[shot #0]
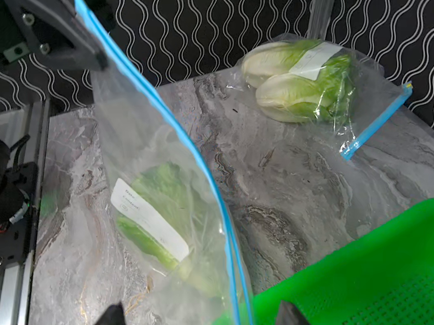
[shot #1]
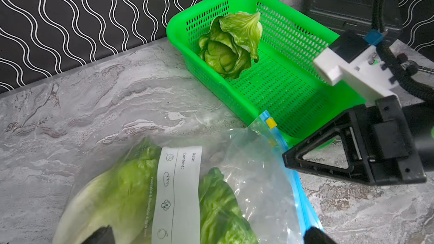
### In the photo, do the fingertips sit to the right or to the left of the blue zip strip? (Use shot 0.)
Right

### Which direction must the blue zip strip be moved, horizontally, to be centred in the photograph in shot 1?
Left

